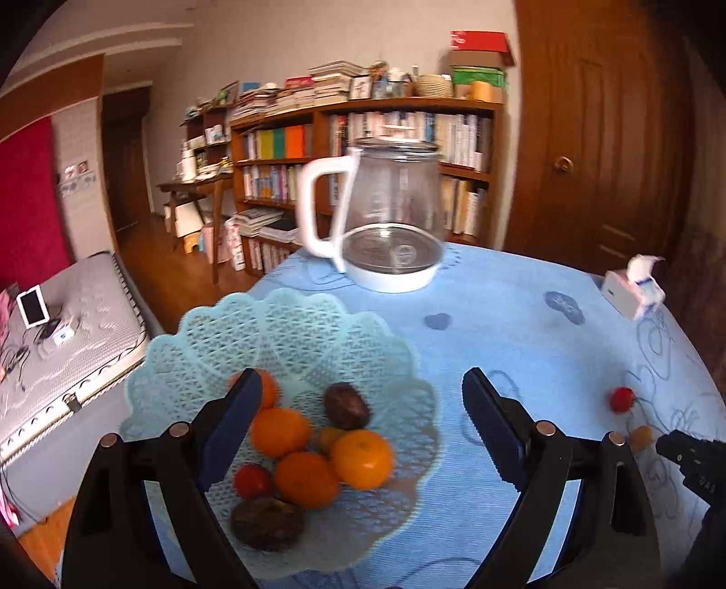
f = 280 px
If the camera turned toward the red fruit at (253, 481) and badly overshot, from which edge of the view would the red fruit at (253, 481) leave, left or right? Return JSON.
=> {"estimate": "right"}
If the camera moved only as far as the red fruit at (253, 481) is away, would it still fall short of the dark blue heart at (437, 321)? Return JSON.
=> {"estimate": "yes"}
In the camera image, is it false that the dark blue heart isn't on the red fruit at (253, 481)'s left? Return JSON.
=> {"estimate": "no"}
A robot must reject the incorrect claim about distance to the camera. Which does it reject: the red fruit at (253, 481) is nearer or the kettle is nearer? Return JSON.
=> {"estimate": "the kettle is nearer"}
